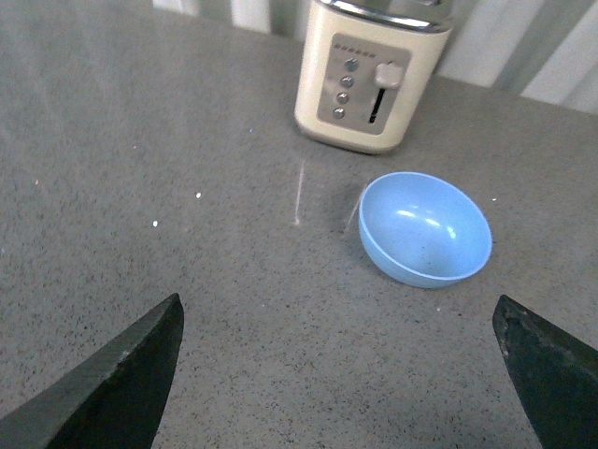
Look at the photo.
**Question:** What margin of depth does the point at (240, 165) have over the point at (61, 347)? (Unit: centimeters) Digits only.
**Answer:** 16.2

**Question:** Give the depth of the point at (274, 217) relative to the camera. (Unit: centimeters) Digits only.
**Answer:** 41.3

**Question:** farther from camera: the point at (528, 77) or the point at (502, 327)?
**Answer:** point at (528, 77)

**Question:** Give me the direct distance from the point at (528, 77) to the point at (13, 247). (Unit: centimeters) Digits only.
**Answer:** 77.7

